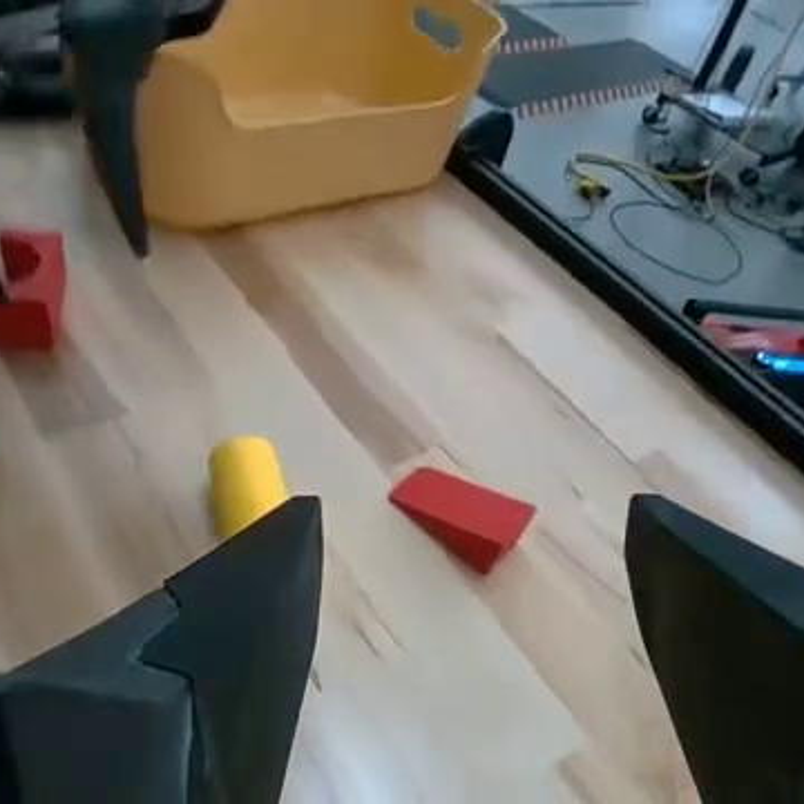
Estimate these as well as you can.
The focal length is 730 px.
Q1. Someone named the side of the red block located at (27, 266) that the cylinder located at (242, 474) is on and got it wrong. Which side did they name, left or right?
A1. left

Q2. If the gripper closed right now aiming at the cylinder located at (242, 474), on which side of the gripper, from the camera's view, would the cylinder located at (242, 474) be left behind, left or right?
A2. left

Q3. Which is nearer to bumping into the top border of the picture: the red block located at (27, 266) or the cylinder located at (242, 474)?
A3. the red block

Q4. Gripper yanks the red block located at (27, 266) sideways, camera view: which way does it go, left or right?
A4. right

